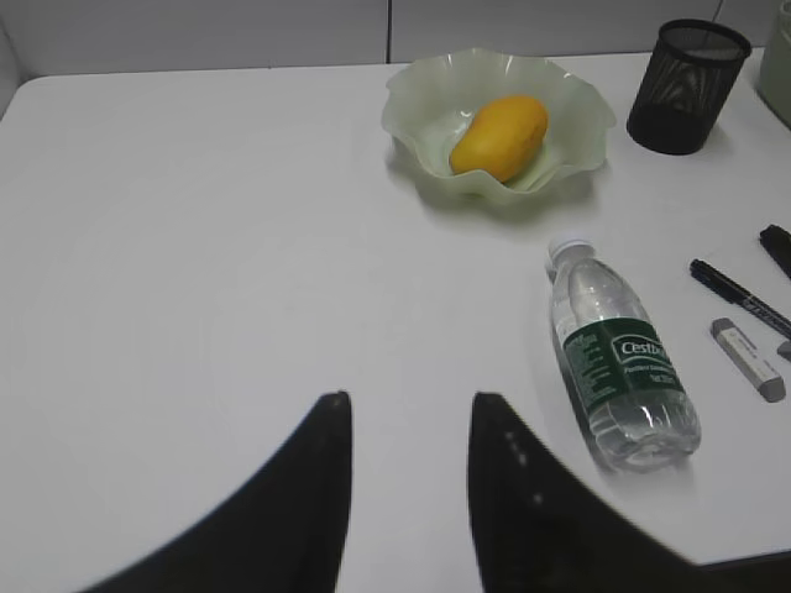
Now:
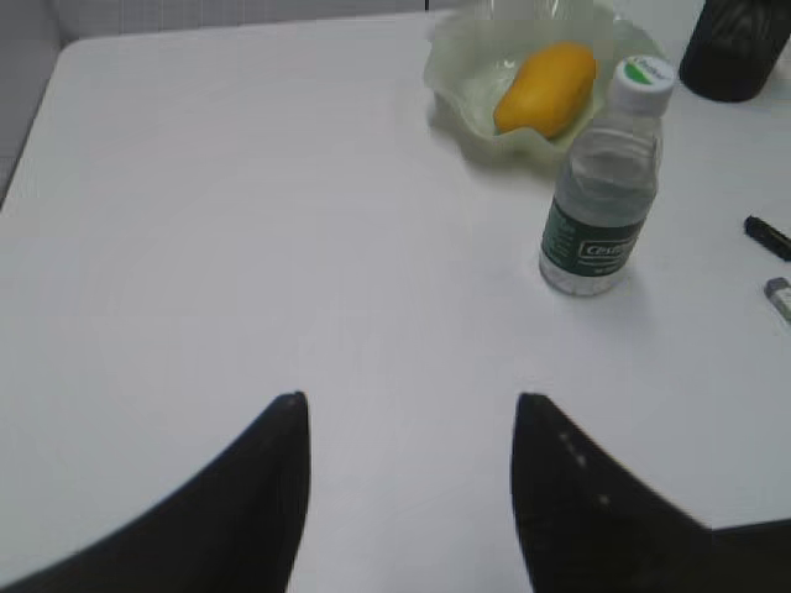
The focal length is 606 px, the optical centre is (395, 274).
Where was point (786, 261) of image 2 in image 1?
[728, 301]
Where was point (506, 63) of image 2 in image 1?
[462, 113]
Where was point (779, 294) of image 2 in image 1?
[724, 334]
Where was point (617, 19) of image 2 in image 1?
[568, 75]
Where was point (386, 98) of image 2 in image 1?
[346, 141]
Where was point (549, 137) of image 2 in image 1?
[503, 181]
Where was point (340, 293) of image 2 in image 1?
[292, 326]
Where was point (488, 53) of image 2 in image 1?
[446, 103]
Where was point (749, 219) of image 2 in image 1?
[695, 262]
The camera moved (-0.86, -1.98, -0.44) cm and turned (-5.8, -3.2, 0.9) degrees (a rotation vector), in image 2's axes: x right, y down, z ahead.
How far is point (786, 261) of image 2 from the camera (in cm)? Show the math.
In image 1: (728, 301)
Lens distortion: small
With the camera's turn undone = (728, 301) rotated by (5.8, 3.2, -0.9) degrees = (774, 234)
Disparity in y = 234 - 261 = -27 px
Pixels from centre = 234 - 274 = -40 px
Depth = (focal length * move down - pixels from centre * move ahead) / disparity = (606 * (-1.98) - (-40) * (-0.44)) / (-27) = (-1199.88 - 17.6) / (-27) = -1217.48 / (-27) = 45.1 cm
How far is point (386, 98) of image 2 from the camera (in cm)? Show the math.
In image 1: (346, 141)
Lens distortion: small
With the camera's turn undone = (346, 141) rotated by (5.8, 3.2, -0.9) degrees = (376, 76)
Disparity in y = 76 - 98 = -22 px
Pixels from centre = 76 - 274 = -198 px
Depth = (focal length * move down - pixels from centre * move ahead) / disparity = (606 * (-1.98) - (-198) * (-0.44)) / (-22) = (-1199.88 - 87.12) / (-22) = -1287 / (-22) = 58.5 cm
